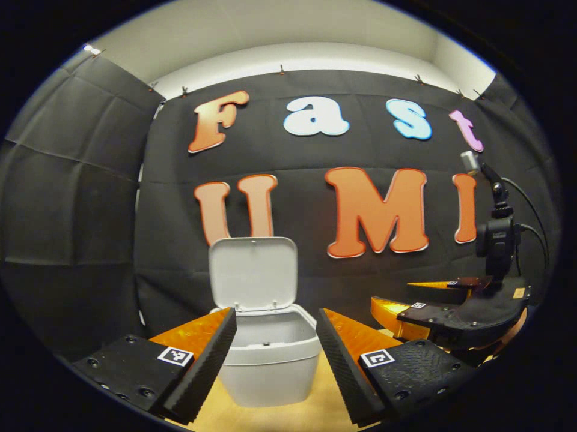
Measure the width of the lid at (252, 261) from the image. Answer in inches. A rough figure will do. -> 9 in
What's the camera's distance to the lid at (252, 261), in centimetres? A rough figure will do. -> Maybe 45 cm.
